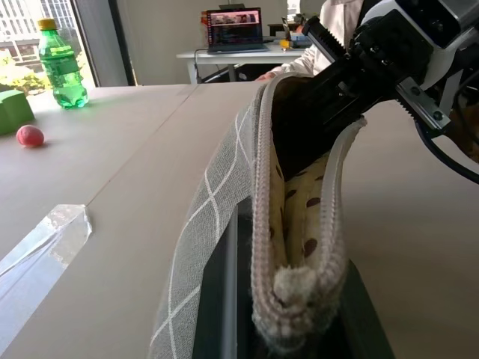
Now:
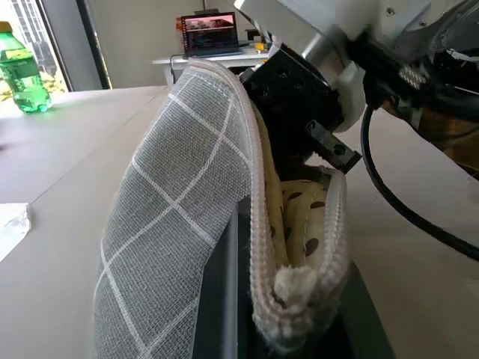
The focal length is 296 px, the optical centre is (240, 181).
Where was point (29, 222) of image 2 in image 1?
[90, 225]
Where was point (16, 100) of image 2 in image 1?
[55, 95]
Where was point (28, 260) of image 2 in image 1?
[96, 264]
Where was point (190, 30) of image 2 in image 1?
[215, 24]
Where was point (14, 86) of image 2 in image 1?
[55, 82]
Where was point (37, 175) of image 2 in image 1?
[86, 176]
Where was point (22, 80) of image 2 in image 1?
[64, 76]
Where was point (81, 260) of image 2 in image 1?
[145, 267]
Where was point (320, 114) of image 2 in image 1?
moved
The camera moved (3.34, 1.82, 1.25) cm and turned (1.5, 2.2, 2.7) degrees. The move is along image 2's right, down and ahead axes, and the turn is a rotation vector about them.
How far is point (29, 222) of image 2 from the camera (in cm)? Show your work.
Match in image 1: (90, 225)
Lens distortion: small
With the camera's turn undone = (90, 225) rotated by (-1.5, -2.2, -2.7) degrees = (77, 241)
Shift in x = 77 − 29 = 48 px
Pixels from centre = 77 − 240 = -163 px
Depth = (focal length × move right − pixels from centre × move ahead) / shift = (296 × 3.34 − (-163) × 1.25) / 48 = (988.64 − (-203.75)) / 48 = 1192.39 / 48 = 24.8 cm
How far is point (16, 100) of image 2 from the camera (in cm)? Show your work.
Match in image 1: (55, 95)
Lens distortion: too large to triangulate
Depth by eye ≈ 58.0 cm
